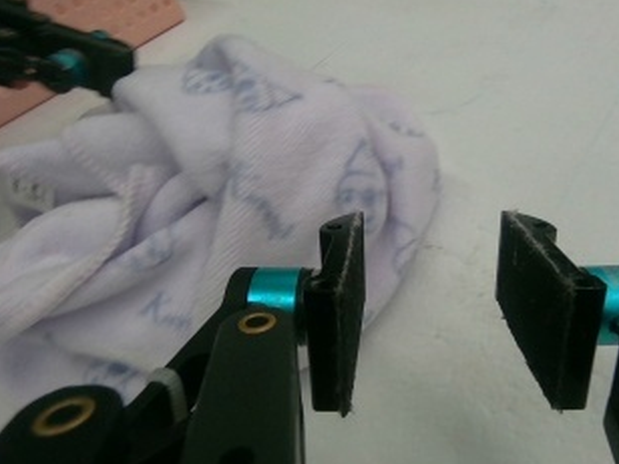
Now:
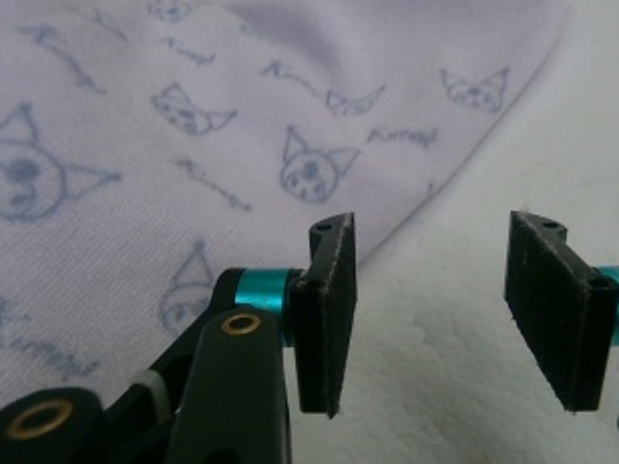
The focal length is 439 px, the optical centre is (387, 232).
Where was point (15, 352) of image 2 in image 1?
hidden
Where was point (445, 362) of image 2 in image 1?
hidden
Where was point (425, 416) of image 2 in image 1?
hidden
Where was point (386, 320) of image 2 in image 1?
hidden
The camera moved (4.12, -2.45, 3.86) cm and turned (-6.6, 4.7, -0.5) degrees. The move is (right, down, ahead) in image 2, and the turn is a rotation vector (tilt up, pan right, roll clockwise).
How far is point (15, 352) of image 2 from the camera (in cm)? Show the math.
In image 1: hidden, so can't triangulate
Depth ≈ 11.1 cm
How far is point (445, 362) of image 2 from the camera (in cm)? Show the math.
In image 1: hidden, so can't triangulate
Depth ≈ 12.5 cm
